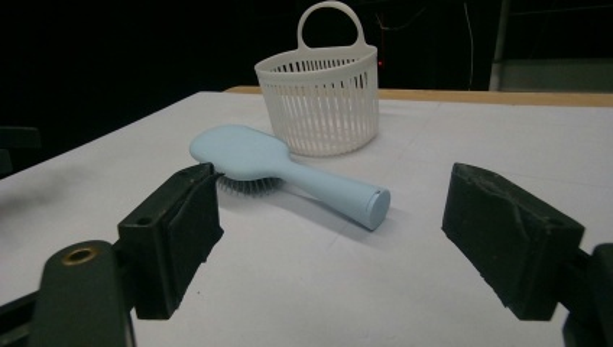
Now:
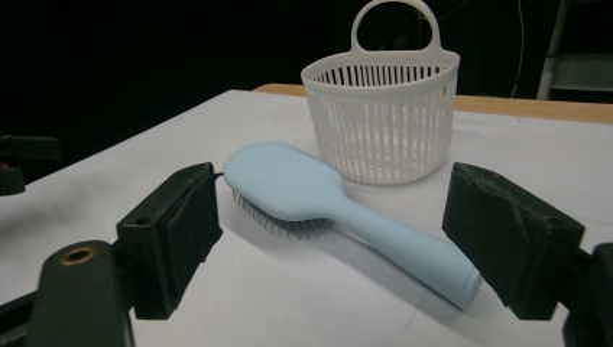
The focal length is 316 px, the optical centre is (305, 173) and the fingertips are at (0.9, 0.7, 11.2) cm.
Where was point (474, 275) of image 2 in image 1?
[375, 198]
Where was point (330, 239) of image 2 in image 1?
[278, 196]
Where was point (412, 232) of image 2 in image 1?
[335, 177]
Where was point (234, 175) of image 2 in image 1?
[200, 150]
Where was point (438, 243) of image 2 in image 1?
[353, 183]
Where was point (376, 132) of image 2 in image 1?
[318, 116]
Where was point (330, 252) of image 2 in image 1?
[277, 204]
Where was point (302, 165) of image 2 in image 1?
[256, 139]
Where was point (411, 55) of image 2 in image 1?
[343, 50]
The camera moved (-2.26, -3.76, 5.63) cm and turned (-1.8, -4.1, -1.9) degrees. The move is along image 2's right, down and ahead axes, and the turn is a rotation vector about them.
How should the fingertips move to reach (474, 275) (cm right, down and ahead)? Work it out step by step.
In image 1: (375, 198)
Lens distortion: small
Corrected for the turn = (375, 198) rotated by (1.8, 4.1, 1.9) degrees = (398, 191)
Shift in y = 191 − 275 = -84 px
Pixels from centre = 191 − 173 = 18 px
Depth = (focal length × move down − pixels from centre × move ahead) ÷ shift = (316 × (-3.76) − 18 × 5.63) ÷ (-84) = (-1188.16 − 101.34) ÷ (-84) = -1289.5 ÷ (-84) = 15.4 cm
Right of the camera = (x − centre x) × depth ÷ focal length = (474 − 305) × 15.4 ÷ 316 = 8.2 cm
Down from the camera = (y − centre y) × depth ÷ focal length = (275 − 173) × 15.4 ÷ 316 = 5.0 cm
From the fingertips = (right, down, depth) − fingertips = (8.2, 5.0, 15.4) − (0.9, 0.7, 11.2) = (7.3, 4.3, 4.2) cm
Between the fingers? no
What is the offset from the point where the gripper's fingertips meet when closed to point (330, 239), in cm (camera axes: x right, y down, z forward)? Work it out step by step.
In image 1: (278, 196)
Lens distortion: small
Corrected for the turn = (278, 196) rotated by (1.8, 4.1, 1.9) degrees = (300, 185)
Shift in y = 185 − 239 = -54 px
Pixels from centre = 185 − 173 = 12 px
Depth = (focal length × move down − pixels from centre × move ahead) ÷ shift = (316 × (-3.76) − 12 × 5.63) ÷ (-54) = (-1188.16 − 67.56) ÷ (-54) = -1255.72 ÷ (-54) = 23.3 cm
Right of the camera = (x − centre x) × depth ÷ focal length = (330 − 305) × 23.3 ÷ 316 = 1.8 cm
Down from the camera = (y − centre y) × depth ÷ focal length = (239 − 173) × 23.3 ÷ 316 = 4.9 cm
From the fingertips = (right, down, depth) − fingertips = (1.8, 4.9, 23.3) − (0.9, 0.7, 11.2) = (0.9, 4.2, 12.1) cm
Between the fingers? no
